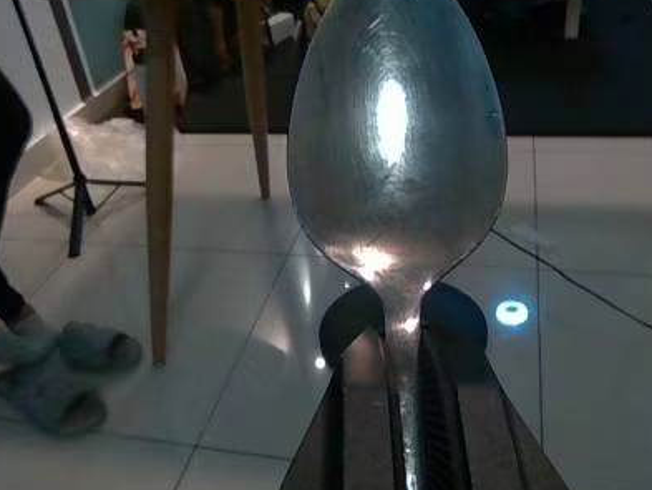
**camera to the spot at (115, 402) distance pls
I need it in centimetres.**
120 centimetres

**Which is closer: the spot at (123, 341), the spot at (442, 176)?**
the spot at (442, 176)

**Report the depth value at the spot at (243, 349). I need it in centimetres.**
128 centimetres

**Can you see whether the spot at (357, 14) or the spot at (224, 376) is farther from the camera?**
the spot at (224, 376)

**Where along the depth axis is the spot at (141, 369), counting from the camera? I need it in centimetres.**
127 centimetres

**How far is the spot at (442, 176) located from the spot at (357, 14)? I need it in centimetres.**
4 centimetres

